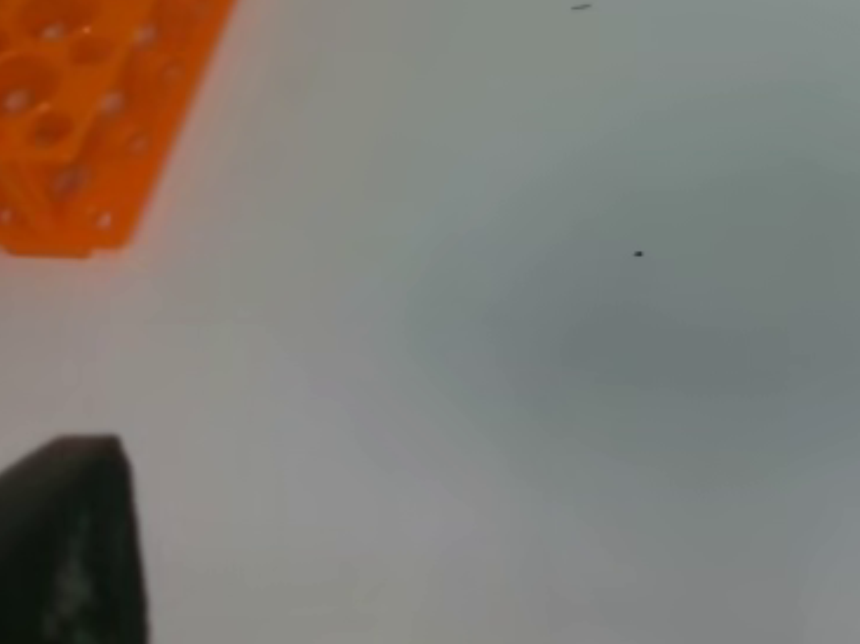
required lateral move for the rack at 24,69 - Left.
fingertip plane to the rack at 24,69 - 35.7 cm.
